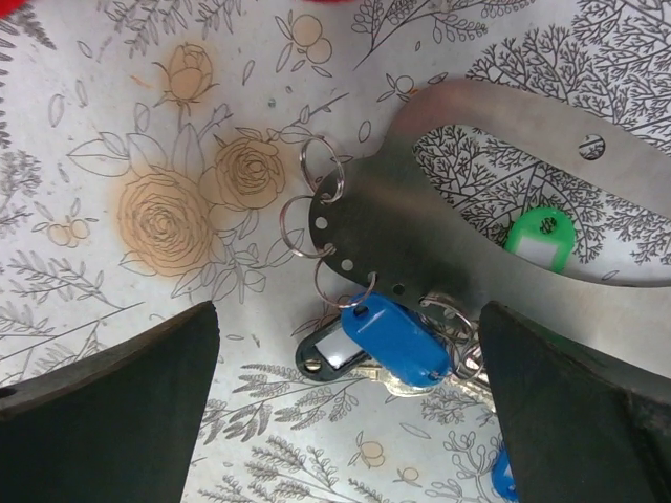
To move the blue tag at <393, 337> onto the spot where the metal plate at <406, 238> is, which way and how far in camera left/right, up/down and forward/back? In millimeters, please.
4 millimeters to the right, then 36 millimeters up, then 7 millimeters back

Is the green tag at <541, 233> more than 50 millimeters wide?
no

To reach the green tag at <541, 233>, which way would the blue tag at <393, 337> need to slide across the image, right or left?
right

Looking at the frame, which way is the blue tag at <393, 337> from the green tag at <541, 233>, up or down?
down

